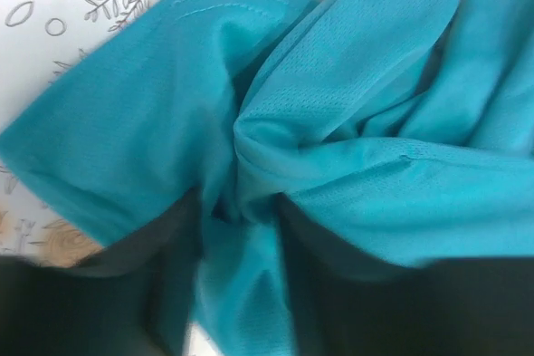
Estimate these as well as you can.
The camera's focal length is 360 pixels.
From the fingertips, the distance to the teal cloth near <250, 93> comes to 5 centimeters.
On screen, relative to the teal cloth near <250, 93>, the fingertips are lower.
